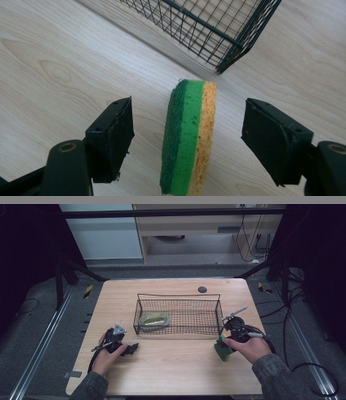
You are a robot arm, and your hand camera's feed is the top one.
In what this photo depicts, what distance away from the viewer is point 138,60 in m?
0.216

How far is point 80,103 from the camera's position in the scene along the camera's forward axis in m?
0.211

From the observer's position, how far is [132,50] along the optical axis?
0.217m

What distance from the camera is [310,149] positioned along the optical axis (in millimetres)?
65

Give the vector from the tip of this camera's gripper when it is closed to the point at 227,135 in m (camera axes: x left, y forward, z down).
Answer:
(-0.055, 0.093, 0.038)

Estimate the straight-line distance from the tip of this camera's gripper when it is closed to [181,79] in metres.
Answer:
0.105

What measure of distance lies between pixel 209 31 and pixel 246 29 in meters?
0.046

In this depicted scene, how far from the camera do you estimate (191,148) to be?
105 mm

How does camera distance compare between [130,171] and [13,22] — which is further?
[13,22]

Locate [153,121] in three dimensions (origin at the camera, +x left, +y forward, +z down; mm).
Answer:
(23, 208, 27)

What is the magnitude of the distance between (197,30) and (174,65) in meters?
0.053

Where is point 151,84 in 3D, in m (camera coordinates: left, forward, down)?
(0.026, 0.213, -0.016)

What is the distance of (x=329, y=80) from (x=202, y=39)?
160 millimetres

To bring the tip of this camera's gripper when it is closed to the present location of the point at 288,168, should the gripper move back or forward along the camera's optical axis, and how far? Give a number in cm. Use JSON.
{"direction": "back", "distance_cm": 4.4}

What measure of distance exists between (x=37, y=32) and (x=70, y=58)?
0.056 meters

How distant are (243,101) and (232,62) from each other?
66 mm

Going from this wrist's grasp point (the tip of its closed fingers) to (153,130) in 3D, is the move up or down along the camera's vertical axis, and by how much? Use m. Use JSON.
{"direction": "down", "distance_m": 0.031}

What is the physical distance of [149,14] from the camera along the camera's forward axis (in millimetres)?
221

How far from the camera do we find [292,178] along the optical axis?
0.069m

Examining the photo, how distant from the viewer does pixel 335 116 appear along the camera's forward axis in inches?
8.13

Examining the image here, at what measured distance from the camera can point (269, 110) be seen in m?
0.082

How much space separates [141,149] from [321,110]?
0.707ft

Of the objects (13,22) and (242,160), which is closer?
(242,160)

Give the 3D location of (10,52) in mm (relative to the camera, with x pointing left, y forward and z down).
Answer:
(201, 218, -56)
